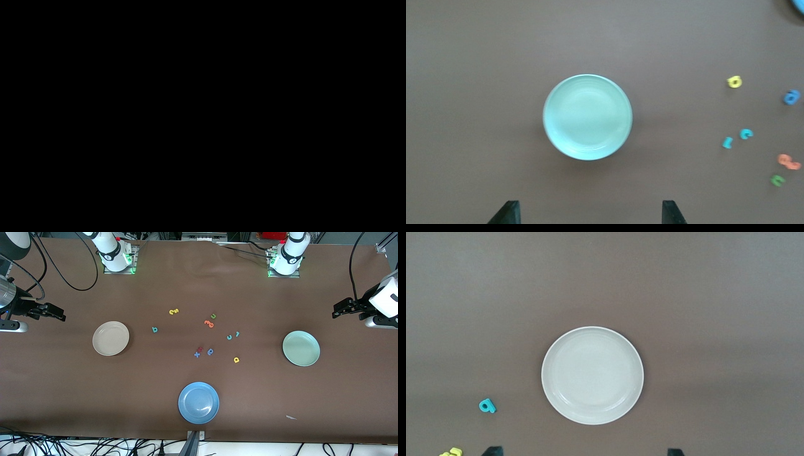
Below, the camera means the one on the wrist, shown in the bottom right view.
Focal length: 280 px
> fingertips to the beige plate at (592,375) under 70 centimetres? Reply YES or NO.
YES
